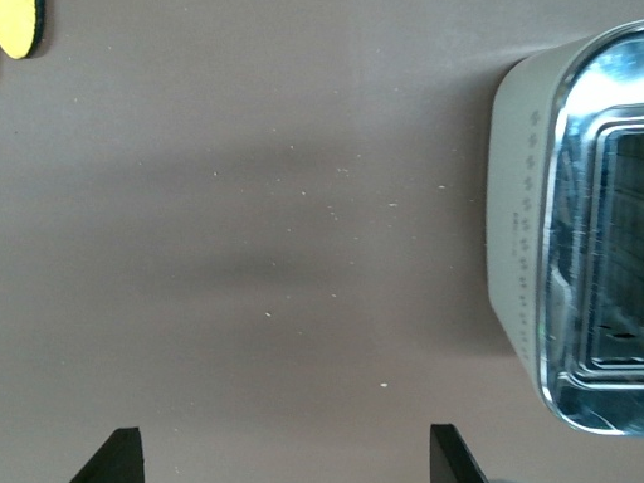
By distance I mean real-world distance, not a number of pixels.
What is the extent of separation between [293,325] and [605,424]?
0.29m

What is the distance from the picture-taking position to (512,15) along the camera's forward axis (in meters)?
0.41

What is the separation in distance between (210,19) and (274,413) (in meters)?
0.41

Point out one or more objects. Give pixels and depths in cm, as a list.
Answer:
- toaster (606, 218): 27.0 cm

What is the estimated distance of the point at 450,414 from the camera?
20.24 inches

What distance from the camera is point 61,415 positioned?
1.918ft

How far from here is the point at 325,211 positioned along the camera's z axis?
1.549 ft

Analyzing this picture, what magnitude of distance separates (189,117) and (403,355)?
0.32 meters

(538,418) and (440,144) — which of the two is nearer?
(440,144)

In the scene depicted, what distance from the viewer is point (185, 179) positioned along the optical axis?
0.48 metres

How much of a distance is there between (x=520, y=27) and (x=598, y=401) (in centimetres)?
29.9

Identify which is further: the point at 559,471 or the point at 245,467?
the point at 245,467

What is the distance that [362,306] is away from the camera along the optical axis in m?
0.49

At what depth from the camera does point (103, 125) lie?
0.48 metres

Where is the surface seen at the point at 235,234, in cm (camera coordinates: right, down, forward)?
(-8.7, -0.7, 49.1)

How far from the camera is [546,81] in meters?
0.28

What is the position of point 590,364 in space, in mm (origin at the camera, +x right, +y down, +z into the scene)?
(165, 75, 295)

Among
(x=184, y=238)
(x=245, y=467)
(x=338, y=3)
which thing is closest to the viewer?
(x=338, y=3)
